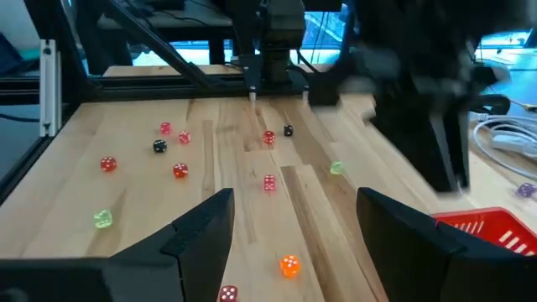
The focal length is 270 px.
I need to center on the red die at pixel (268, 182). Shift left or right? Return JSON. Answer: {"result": "left"}
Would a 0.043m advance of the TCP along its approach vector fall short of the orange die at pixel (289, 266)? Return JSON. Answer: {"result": true}
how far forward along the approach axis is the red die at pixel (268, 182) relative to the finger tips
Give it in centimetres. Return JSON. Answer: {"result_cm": 20.3}
